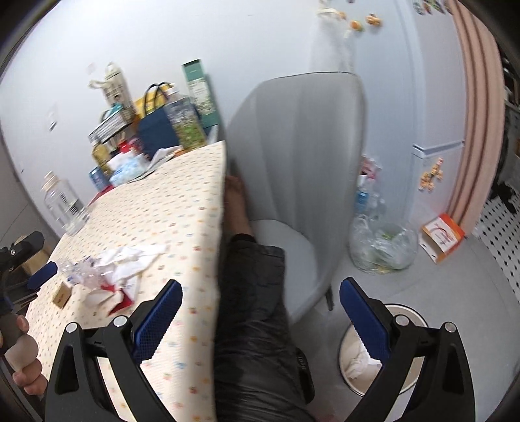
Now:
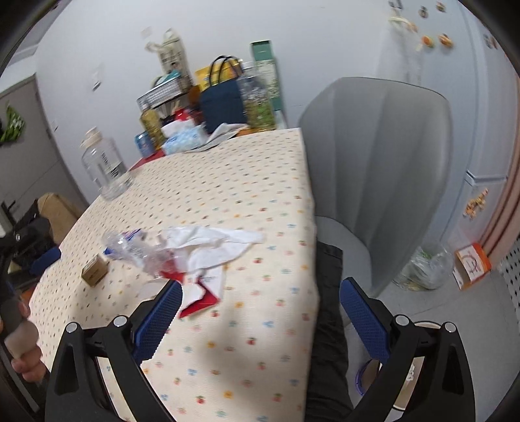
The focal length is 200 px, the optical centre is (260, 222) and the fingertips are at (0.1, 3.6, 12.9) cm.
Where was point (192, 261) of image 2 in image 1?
[116, 274]
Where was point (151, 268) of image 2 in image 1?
[90, 284]
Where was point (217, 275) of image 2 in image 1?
[134, 283]
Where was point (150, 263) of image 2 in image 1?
[89, 280]
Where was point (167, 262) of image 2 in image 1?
[101, 277]
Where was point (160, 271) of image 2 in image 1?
[99, 285]
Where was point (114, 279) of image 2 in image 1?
[75, 300]
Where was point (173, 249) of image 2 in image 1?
[102, 267]
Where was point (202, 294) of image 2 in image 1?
[122, 298]
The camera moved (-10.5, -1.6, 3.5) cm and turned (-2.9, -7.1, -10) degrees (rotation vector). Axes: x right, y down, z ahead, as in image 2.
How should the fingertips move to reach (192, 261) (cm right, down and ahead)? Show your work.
In image 1: (116, 274)
Lens distortion: too large to triangulate
Estimated depth ~ 20.4 cm
Right of the camera ~ -7.3 cm
Down from the camera ~ 4.2 cm
From the fingertips = (right, down, depth) - fingertips = (-7.3, 4.2, 20.4) - (0.1, 3.6, 12.9) = (-7.4, 0.6, 7.5) cm
Between the fingers? no
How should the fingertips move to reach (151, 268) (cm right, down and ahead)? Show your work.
In image 1: (90, 284)
Lens distortion: too large to triangulate
Estimated depth ~ 17.8 cm
Right of the camera ~ -11.0 cm
Down from the camera ~ 4.7 cm
From the fingertips = (right, down, depth) - fingertips = (-11.0, 4.7, 17.8) - (0.1, 3.6, 12.9) = (-11.1, 1.1, 4.9) cm
Between the fingers? no
